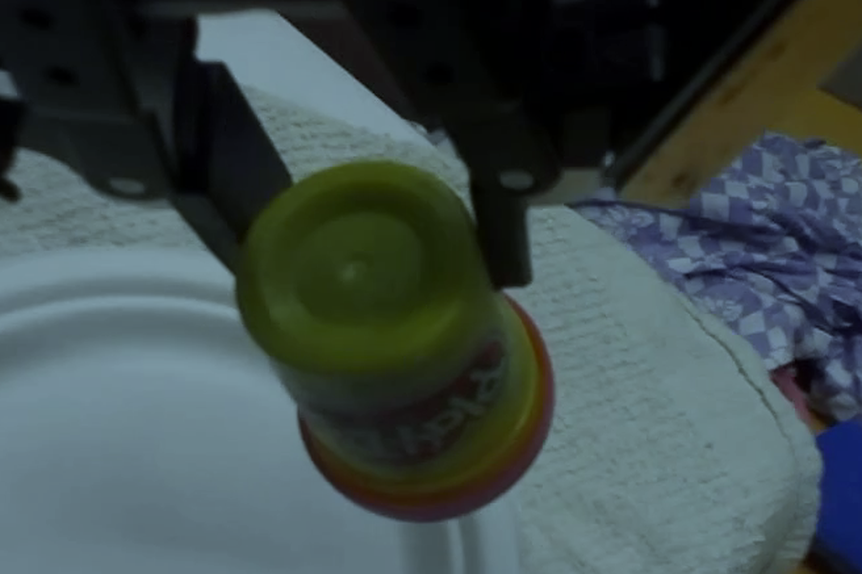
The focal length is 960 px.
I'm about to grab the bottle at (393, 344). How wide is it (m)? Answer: roughly 0.034 m
